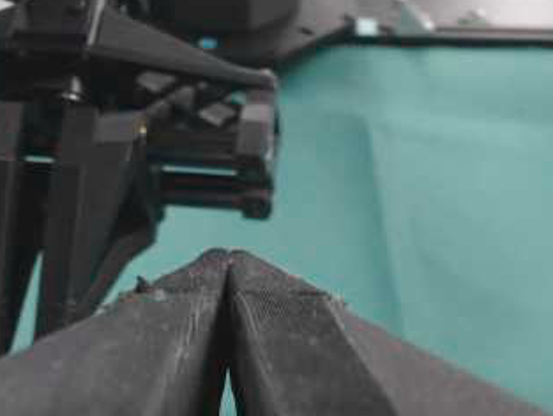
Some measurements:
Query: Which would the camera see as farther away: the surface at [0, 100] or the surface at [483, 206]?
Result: the surface at [483, 206]
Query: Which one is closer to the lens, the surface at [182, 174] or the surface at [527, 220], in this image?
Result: the surface at [182, 174]
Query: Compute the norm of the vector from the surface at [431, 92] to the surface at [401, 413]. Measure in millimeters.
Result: roughly 600 mm
